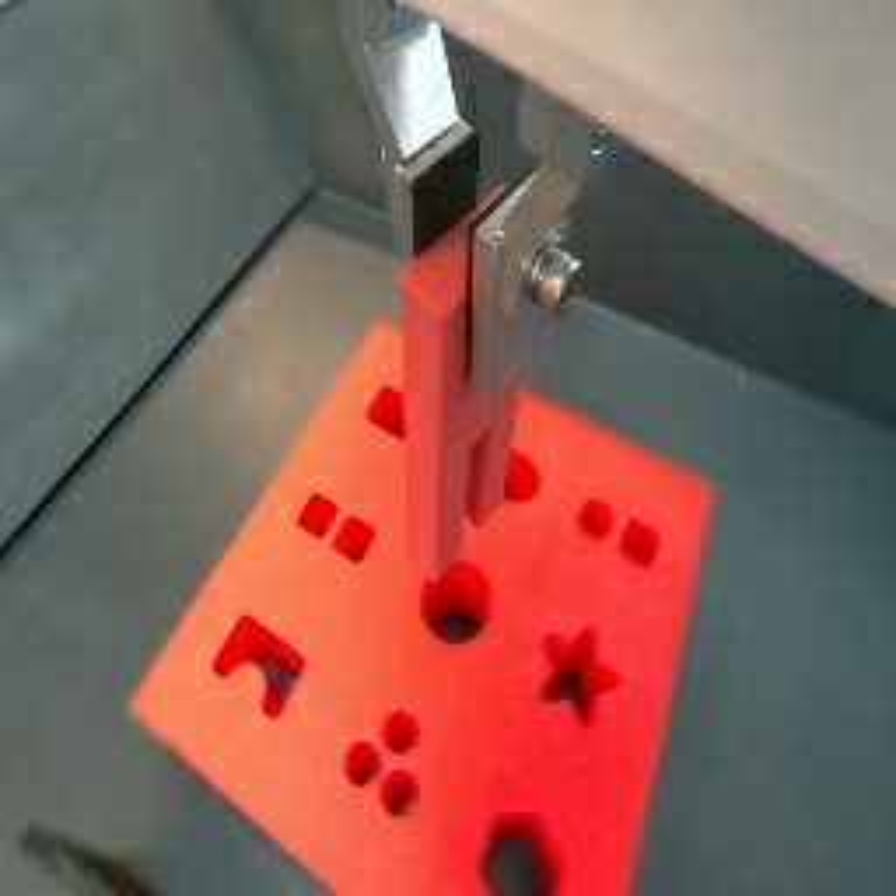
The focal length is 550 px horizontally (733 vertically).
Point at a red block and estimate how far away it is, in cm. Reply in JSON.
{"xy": [386, 726], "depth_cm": 25.7}
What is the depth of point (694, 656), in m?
0.32
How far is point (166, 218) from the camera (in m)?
0.44
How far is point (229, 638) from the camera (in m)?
0.28
